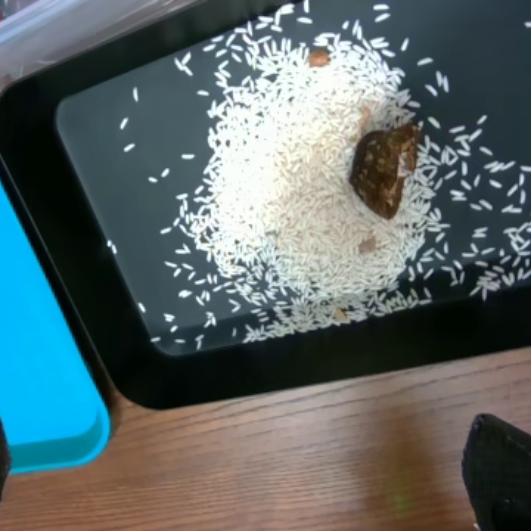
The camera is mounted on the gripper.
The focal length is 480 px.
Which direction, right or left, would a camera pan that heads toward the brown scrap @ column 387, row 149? right
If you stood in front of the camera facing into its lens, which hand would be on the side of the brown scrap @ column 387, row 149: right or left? left
